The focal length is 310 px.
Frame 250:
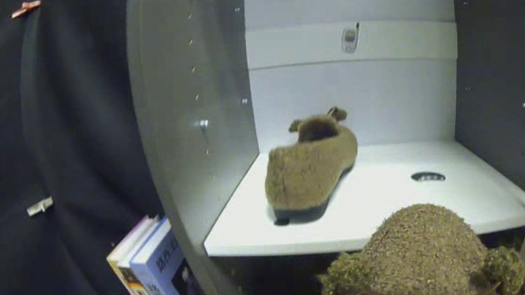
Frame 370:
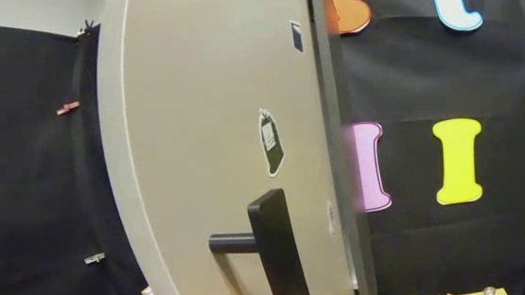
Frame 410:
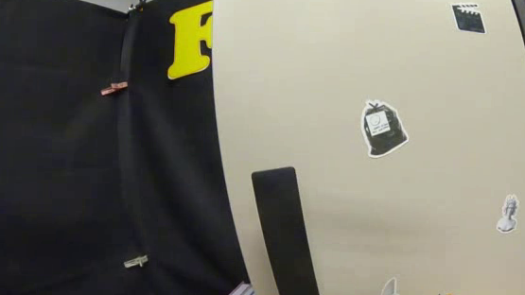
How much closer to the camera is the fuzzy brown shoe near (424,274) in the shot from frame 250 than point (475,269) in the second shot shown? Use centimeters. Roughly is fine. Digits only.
66

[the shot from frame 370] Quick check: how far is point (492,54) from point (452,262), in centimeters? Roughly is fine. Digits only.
79

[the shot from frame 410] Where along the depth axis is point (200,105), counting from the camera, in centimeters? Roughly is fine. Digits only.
94

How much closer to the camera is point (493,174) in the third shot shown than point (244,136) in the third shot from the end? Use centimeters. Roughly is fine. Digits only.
21

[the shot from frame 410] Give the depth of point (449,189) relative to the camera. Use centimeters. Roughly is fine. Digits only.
27

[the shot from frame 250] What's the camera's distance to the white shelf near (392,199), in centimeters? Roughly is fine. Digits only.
30

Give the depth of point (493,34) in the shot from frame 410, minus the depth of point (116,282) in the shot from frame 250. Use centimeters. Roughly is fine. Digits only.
-57

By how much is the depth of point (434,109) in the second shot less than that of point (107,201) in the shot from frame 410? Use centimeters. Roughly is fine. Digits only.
17

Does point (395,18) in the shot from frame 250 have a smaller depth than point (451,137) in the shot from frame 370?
Yes

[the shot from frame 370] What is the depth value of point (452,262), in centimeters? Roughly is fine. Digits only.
80

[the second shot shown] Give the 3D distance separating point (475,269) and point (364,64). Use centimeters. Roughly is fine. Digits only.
85

